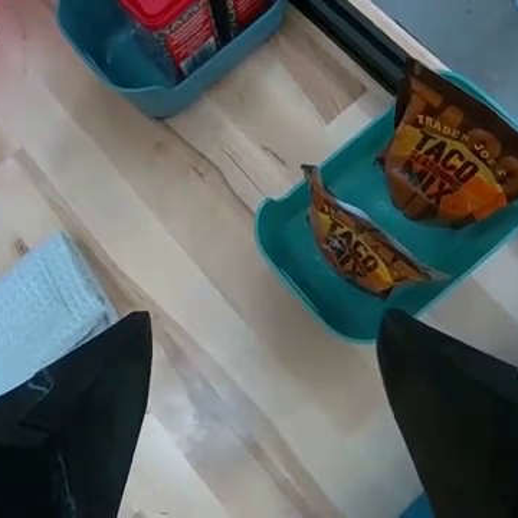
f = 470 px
- how far the brown packet at (384, 268) from gripper fingers
(Unit: centimetres) Number only.
= 13.0
- In this image, how far are the gripper's fingertips from the small teal tray at (97, 28), in centimetres? Number only.
= 31.9
